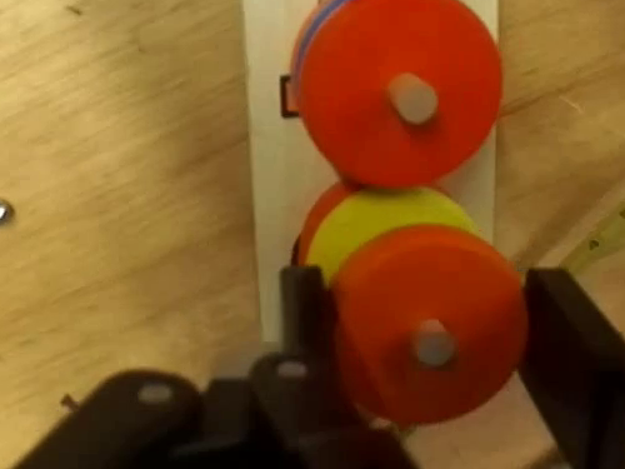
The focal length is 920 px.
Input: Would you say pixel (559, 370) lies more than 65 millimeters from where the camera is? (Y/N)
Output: Y
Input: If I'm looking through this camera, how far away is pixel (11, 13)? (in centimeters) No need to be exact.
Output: The depth is 20 centimeters.
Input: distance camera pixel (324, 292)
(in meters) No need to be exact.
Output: The depth is 0.16 meters.
